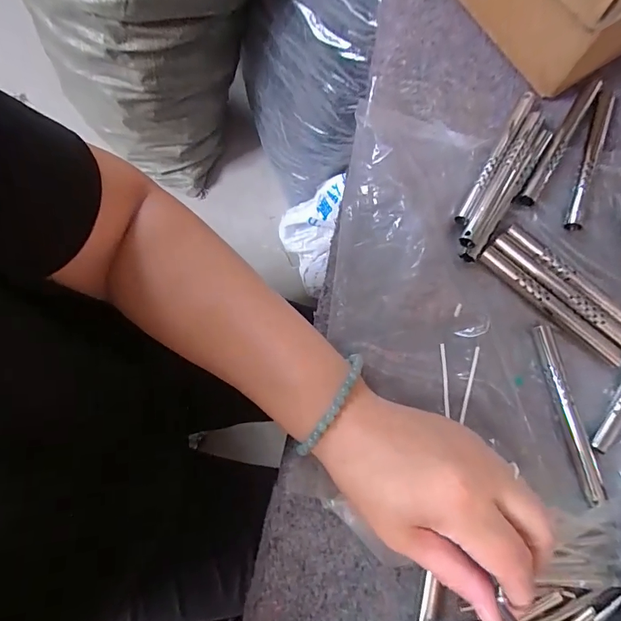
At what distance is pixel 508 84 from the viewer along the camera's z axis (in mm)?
302

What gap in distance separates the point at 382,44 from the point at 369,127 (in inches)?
3.88

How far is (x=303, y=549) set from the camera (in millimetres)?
241

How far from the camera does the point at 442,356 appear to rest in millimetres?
254

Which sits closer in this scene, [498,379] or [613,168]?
[498,379]

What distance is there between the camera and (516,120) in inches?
11.28

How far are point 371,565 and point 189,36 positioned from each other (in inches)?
27.12

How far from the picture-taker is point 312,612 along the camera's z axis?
234 mm

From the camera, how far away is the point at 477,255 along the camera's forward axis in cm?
26.7

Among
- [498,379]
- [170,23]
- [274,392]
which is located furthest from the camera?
[170,23]

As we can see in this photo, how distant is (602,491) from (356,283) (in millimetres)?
191

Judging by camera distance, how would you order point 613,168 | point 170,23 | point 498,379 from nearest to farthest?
point 498,379 < point 613,168 < point 170,23

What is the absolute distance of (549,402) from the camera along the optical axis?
26.1 cm

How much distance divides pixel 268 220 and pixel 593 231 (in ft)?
2.456

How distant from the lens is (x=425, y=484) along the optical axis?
0.587 ft

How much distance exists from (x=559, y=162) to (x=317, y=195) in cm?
56.9

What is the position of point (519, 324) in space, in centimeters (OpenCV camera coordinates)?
(13.9, 0.9, 27.0)

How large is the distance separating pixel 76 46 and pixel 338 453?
28.81 inches

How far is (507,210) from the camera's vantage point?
10.87 inches

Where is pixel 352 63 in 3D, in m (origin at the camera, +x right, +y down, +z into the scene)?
(0.055, -0.327, 0.538)

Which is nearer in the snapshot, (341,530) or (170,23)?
(341,530)

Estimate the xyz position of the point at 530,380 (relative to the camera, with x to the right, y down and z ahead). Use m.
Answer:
(0.142, 0.045, 0.262)

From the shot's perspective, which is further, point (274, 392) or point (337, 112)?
point (337, 112)
